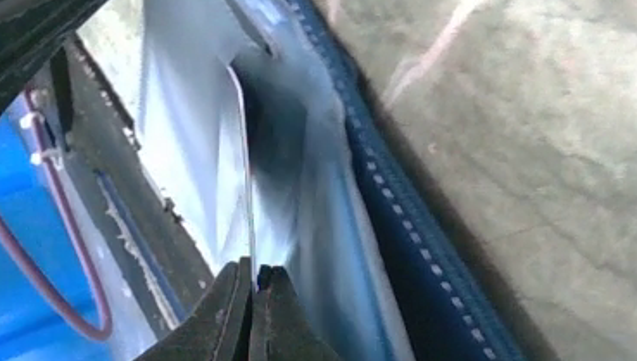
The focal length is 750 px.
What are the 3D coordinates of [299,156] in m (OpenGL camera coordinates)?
(-0.004, 0.005, -0.149)

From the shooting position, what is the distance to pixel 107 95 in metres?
0.33

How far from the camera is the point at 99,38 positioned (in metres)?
0.31

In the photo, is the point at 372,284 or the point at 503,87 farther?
the point at 372,284

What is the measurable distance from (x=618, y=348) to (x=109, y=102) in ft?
0.87

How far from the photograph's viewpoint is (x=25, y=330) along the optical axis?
51.0 cm

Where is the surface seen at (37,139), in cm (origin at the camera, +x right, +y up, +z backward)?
(-20.0, 2.9, -52.3)

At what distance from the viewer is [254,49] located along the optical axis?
6.18 inches

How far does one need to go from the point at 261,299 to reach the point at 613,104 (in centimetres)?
6.0

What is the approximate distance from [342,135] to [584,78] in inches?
1.97

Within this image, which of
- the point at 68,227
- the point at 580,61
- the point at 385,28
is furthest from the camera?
the point at 68,227

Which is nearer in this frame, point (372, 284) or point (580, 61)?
point (580, 61)

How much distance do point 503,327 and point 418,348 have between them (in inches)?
0.72

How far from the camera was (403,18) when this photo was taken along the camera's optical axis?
12.1 cm

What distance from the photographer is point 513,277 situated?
0.12 metres

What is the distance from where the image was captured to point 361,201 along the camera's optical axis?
0.13 meters

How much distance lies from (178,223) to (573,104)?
0.20 m

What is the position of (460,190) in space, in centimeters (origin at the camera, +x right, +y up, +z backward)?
(2.3, -0.2, -12.2)

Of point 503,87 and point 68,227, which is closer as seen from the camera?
point 503,87

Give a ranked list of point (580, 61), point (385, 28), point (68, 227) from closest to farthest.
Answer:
1. point (580, 61)
2. point (385, 28)
3. point (68, 227)

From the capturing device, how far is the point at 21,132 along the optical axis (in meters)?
0.61

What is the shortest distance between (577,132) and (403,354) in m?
0.05

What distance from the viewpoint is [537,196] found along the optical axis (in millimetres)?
106
